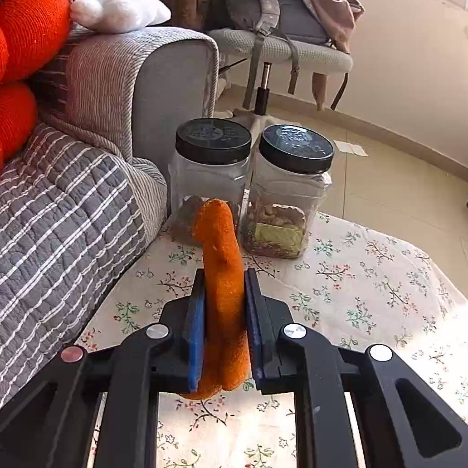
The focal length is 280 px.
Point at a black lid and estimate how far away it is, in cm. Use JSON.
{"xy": [214, 142], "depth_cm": 31.7}
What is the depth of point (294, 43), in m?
0.71
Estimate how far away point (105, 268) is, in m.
0.30
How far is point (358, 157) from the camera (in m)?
1.32
